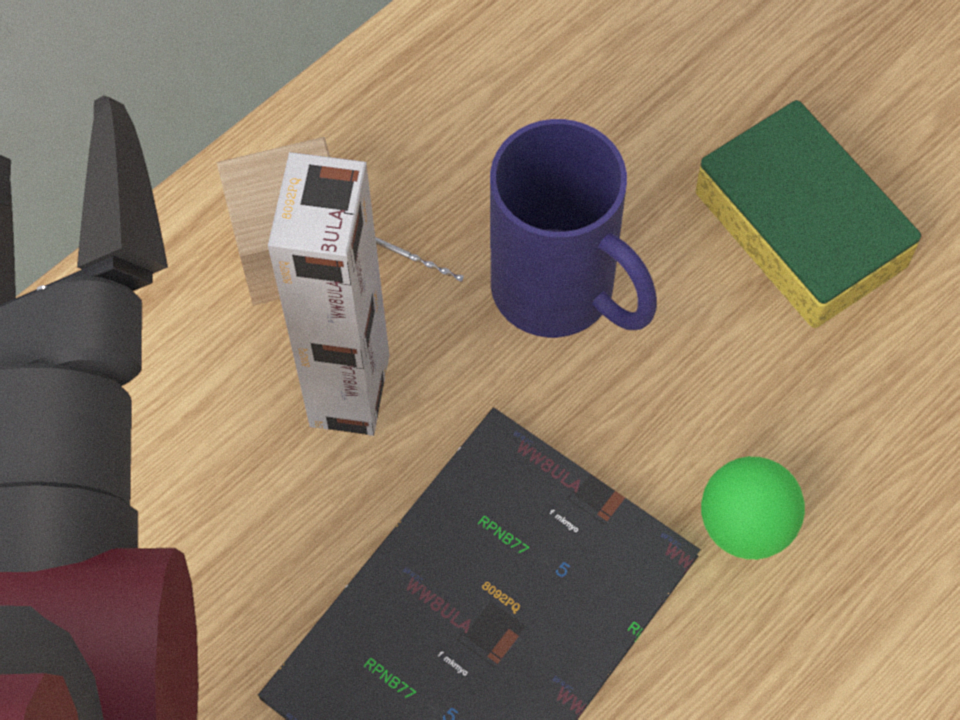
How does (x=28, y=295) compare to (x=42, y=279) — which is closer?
(x=28, y=295)

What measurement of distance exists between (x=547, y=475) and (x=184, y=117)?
862 mm

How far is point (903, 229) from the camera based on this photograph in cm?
100.3

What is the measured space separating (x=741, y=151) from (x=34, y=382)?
446mm

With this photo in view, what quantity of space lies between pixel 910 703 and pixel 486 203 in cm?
35.9

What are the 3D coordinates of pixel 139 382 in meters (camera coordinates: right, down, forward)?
(-0.186, 0.012, 1.008)

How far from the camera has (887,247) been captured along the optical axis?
39.32 inches

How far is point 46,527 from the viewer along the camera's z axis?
720 mm

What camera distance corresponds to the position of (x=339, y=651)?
93.2 centimetres

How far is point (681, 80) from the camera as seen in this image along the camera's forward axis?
1.088 metres

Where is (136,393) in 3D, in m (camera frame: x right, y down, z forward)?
(-0.187, 0.018, 1.005)

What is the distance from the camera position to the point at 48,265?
1725 millimetres

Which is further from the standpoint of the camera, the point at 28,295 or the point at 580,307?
the point at 580,307

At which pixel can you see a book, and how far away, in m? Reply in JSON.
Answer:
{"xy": [489, 595], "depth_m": 0.943}

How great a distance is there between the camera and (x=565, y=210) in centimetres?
102.0

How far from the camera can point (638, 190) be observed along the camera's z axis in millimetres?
1057

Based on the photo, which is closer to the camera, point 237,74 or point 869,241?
point 869,241

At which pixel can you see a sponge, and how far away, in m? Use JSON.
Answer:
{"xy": [806, 213], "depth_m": 1.008}

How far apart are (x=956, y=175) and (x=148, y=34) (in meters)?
0.788
